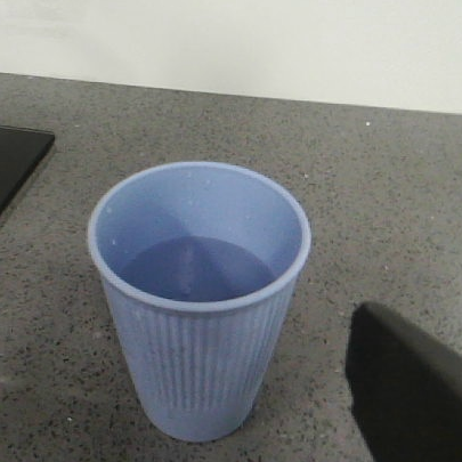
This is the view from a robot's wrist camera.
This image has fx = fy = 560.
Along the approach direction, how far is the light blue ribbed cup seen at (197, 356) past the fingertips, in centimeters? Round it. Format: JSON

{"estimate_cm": 6}

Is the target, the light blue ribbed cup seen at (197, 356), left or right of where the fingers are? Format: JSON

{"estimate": "right"}

